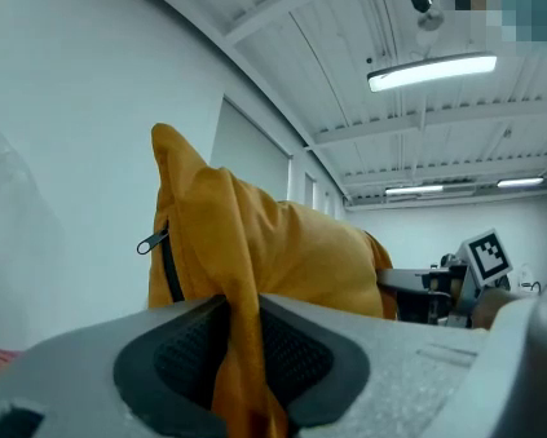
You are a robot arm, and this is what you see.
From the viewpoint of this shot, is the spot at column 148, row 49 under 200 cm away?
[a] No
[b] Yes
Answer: b
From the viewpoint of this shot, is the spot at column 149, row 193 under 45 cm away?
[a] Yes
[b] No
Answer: b
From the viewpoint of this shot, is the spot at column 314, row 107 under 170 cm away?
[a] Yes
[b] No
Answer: b
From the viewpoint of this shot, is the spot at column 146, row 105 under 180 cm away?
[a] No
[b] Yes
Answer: b
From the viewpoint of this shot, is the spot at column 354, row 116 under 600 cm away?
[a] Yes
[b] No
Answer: a
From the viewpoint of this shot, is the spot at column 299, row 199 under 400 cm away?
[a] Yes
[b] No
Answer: a
